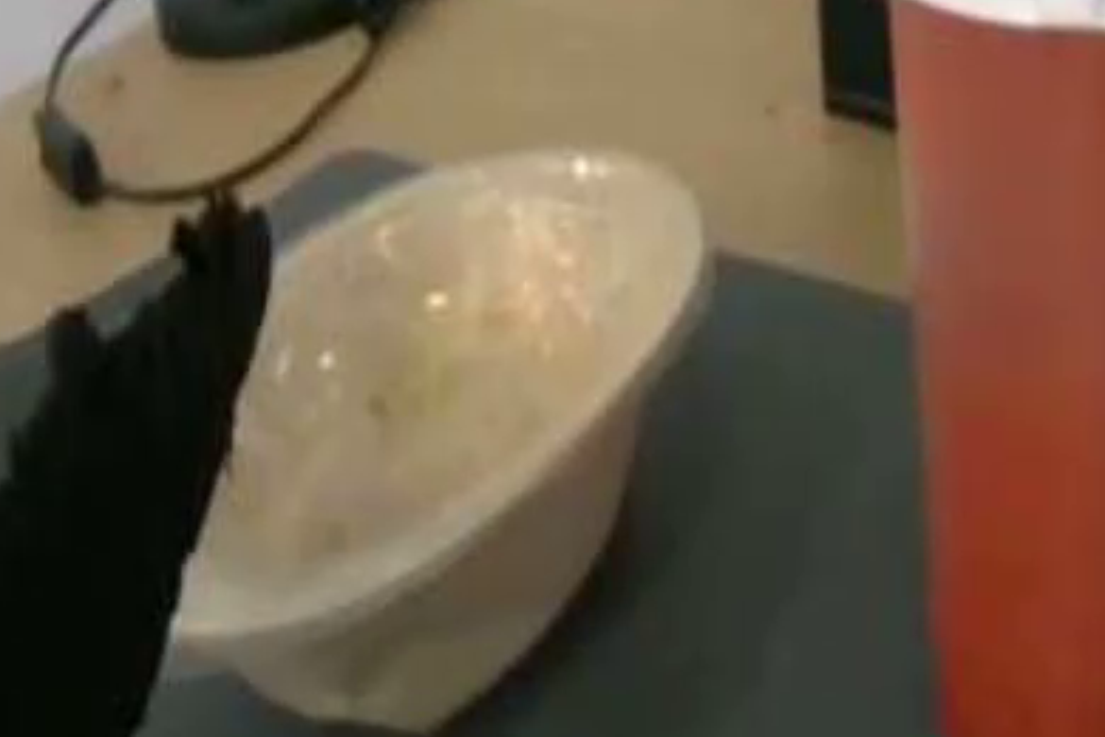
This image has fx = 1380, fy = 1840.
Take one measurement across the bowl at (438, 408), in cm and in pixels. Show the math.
Real span ≈ 18.0 cm
Opposite edges: (312, 714), (544, 154)
Span in the image = sqrt((544 - 312)^2 + (714 - 154)^2) = 606 px
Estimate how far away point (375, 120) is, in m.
0.713
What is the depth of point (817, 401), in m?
0.477
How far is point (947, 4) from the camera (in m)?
0.250
